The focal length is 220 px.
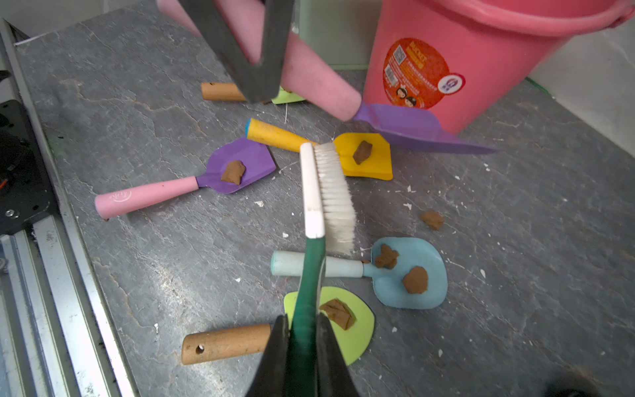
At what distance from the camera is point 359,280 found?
0.26 meters

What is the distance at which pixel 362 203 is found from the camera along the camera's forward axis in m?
0.30

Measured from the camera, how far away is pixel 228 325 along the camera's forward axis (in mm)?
235

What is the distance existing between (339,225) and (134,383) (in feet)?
0.85

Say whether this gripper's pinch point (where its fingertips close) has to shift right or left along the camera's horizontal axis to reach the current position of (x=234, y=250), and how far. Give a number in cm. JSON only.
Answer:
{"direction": "left", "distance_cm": 8.5}

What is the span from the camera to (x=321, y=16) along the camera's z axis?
316mm

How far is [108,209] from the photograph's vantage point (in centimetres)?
23.5

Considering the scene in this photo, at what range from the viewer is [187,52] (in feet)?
1.26

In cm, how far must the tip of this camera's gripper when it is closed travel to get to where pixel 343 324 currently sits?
15.9

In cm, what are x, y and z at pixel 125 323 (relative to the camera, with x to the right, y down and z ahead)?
(-18.8, 12.1, 23.1)

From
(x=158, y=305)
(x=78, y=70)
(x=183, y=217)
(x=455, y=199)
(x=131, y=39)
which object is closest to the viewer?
(x=158, y=305)

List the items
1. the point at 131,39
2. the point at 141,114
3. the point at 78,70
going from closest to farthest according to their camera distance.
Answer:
the point at 141,114
the point at 78,70
the point at 131,39

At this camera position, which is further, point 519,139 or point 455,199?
point 519,139

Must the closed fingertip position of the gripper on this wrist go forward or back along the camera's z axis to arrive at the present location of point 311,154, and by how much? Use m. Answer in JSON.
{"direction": "forward", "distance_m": 0.046}

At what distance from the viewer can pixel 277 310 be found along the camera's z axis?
0.799 feet

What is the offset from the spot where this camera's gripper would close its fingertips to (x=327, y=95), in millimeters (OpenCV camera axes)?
(10, -100, 18)

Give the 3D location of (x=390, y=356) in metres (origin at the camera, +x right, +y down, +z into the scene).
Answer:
(0.089, 0.155, 0.234)

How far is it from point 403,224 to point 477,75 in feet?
0.54

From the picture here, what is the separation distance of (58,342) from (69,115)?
287 mm

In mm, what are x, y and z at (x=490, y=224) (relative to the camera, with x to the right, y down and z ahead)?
(246, 31, 295)

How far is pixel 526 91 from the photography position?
393 mm

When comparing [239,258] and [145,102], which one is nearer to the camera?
[239,258]

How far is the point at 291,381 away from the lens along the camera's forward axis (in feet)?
0.21

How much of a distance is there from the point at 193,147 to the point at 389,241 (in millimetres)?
289

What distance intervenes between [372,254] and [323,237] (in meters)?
0.18

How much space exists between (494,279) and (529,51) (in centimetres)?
22.6
